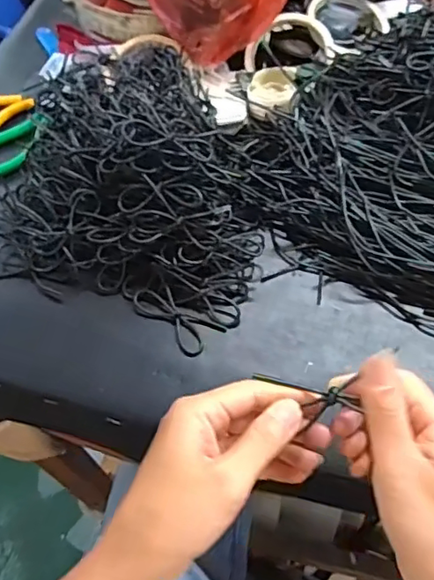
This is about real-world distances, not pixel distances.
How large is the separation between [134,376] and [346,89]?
13.31 inches

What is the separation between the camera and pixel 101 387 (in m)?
0.448

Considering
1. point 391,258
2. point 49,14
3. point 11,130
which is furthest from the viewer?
point 49,14

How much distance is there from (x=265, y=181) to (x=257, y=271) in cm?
8.7

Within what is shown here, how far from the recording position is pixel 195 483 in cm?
26.2

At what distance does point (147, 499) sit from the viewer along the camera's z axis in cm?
26.5

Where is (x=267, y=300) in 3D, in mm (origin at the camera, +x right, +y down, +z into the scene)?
(43, 8, 463)

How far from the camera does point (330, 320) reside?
17.79 inches

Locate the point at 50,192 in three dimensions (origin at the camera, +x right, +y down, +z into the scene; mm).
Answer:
(-141, -84, 484)

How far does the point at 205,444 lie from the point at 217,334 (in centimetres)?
17.2

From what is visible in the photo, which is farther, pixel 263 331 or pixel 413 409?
pixel 263 331

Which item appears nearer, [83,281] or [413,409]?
[413,409]

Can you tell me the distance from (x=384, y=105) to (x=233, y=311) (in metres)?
0.236

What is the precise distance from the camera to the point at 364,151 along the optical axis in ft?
1.606

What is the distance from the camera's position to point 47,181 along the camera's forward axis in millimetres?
481

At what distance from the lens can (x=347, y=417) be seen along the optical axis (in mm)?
311

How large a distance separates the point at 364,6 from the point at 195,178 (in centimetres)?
32.2

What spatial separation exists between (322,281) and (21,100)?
367 millimetres

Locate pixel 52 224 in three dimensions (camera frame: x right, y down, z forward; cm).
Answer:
(-14.0, -5.8, 48.9)

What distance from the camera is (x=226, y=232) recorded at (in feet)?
1.567

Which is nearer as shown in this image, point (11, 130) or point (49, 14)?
point (11, 130)

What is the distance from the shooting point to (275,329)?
45.0cm

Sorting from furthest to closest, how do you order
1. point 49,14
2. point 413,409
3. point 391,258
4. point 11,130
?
point 49,14
point 11,130
point 391,258
point 413,409
